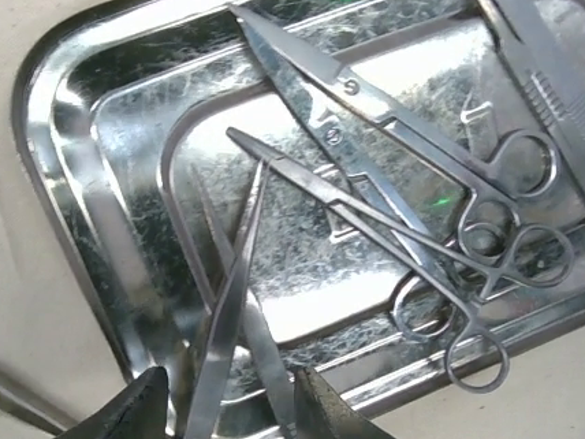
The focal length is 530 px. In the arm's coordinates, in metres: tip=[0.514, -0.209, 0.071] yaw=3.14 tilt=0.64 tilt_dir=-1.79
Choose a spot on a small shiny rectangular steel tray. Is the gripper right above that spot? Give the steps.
Small shiny rectangular steel tray: pixel (133, 89)
Where the gripper would land: (220, 336)
Error right in the picture ≈ -0.026 m
Error up in the picture ≈ 0.080 m
Picture right, in the arm's axes = (cos(yaw), sin(yaw)) = (cos(3.14), sin(3.14)) = (-1.000, 0.002)
Picture up, in the arm's axes = (-sin(yaw), cos(yaw)) = (-0.002, -1.000)
Move = error right * picture right + error up * picture up = -0.026 * (-1.000, 0.002) + 0.080 * (-0.002, -1.000) = (0.026, -0.080) m
New position = tip + move = (0.514, -0.209) + (0.026, -0.080) = (0.540, -0.289) m
Length of the move = sqrt(0.026^2 + (-0.080)^2) = 0.084 m
Lined up (within 0.02 m)? 0.084 >= 0.02, so no
